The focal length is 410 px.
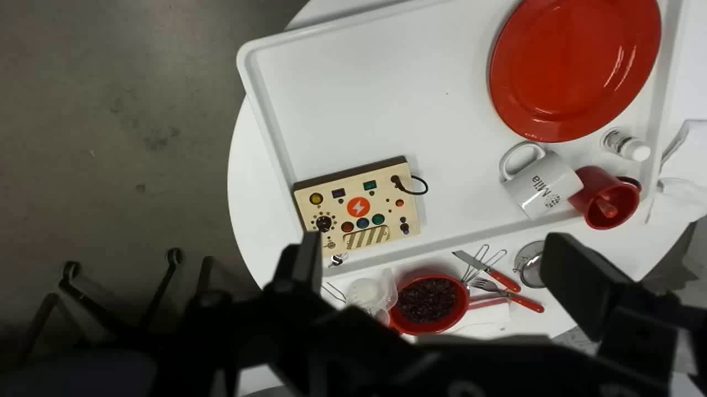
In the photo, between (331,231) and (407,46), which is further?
(331,231)

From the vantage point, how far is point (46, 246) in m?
1.61

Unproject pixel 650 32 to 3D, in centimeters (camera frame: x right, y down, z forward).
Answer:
(43.9, -24.9, 60.1)

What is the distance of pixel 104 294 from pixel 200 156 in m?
0.82

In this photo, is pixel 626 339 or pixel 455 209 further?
pixel 455 209

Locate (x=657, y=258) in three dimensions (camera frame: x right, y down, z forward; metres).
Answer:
(0.646, 0.126, 0.863)

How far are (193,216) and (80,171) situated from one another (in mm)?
415

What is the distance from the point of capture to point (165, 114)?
1.40 m

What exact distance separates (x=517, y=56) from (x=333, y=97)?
0.28m

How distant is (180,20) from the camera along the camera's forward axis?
49.71 inches

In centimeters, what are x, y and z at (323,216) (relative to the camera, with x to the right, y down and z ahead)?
(-5.4, 2.9, 70.5)

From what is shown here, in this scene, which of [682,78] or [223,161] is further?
[223,161]

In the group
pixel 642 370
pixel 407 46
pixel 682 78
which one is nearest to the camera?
pixel 642 370

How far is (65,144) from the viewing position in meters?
1.42

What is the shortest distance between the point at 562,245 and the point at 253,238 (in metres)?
0.65

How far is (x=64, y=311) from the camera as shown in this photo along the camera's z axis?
1767 mm

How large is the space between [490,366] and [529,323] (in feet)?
3.15

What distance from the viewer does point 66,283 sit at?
1653mm

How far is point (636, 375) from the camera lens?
0.254ft

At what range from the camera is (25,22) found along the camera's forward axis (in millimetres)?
1226

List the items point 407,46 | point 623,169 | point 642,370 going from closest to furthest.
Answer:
point 642,370 → point 407,46 → point 623,169

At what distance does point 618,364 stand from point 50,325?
7.456ft

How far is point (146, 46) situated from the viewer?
1.29 m
